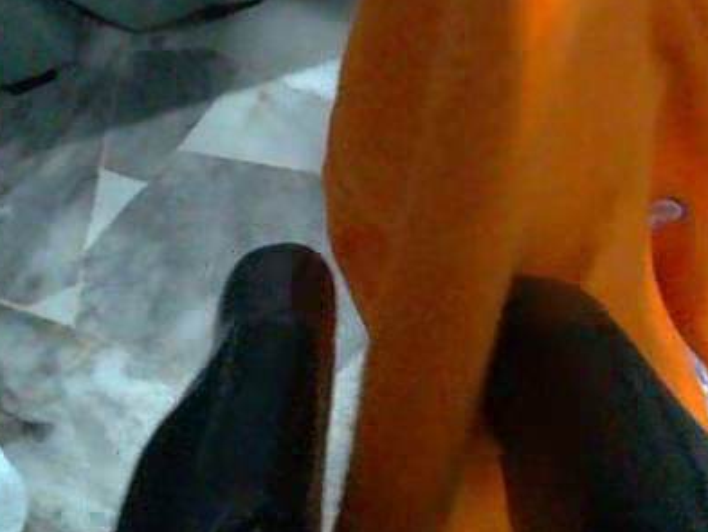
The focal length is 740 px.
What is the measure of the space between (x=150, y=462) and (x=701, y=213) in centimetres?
10.6

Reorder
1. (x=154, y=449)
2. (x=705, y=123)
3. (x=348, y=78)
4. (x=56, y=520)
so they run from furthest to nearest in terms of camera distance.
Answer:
1. (x=56, y=520)
2. (x=705, y=123)
3. (x=348, y=78)
4. (x=154, y=449)

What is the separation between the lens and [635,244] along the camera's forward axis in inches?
4.33

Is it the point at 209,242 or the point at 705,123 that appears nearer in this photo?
the point at 705,123

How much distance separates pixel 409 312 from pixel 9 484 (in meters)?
0.898

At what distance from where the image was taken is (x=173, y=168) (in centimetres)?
105.4

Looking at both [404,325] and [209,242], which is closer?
[404,325]

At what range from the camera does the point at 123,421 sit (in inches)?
38.69

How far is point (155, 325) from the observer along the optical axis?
0.999 meters

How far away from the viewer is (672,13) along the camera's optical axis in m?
0.095

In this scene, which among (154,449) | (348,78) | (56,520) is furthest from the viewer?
(56,520)

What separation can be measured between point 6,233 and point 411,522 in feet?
4.038

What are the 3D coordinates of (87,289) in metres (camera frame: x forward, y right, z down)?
(1.064, -0.391, 0.034)

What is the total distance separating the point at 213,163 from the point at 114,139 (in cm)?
19.8

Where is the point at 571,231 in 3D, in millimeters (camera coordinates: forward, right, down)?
(91, 27, -4)

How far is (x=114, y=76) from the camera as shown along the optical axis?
3.769 feet

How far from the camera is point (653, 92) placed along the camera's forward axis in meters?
0.102

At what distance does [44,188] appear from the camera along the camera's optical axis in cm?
115.0

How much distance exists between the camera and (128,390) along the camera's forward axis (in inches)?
39.01

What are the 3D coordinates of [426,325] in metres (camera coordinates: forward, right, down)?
(0.070, 0.007, 0.006)

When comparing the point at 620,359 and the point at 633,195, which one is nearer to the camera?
the point at 620,359

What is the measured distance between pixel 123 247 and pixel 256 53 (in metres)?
0.341
